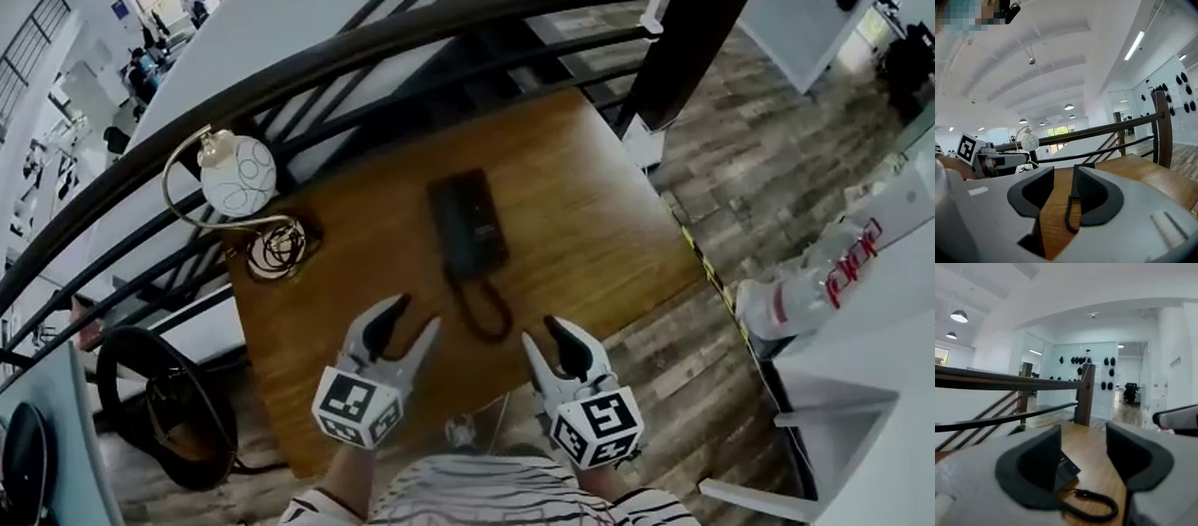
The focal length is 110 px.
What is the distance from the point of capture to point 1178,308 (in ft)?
2.787

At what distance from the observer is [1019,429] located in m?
2.357

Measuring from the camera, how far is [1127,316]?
2771mm

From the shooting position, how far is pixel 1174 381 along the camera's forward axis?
136.5 centimetres

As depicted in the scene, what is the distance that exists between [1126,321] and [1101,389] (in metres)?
2.376

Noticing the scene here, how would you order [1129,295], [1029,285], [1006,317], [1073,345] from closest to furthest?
[1129,295]
[1029,285]
[1006,317]
[1073,345]

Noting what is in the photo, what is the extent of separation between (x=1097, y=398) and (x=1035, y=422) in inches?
77.96

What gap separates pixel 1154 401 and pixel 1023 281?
15.930 ft

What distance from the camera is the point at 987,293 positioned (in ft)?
8.699

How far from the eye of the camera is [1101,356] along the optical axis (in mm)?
3415

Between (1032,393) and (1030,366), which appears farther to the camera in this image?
(1032,393)

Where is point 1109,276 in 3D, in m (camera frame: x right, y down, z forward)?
(0.663, -1.887, 1.119)

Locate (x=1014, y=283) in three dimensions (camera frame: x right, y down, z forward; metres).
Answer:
(-1.818, -3.401, 2.434)

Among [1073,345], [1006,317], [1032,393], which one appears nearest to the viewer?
[1006,317]

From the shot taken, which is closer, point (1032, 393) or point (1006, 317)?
point (1006, 317)

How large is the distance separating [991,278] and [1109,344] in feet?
14.809

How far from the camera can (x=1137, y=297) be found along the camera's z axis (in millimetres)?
969

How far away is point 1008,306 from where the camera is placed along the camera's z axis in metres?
2.865

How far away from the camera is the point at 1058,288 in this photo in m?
1.710

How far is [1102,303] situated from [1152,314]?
2670 millimetres

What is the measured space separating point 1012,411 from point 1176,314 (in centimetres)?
342.3

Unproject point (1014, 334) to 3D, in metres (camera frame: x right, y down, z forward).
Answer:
(-1.613, -1.705, 2.941)
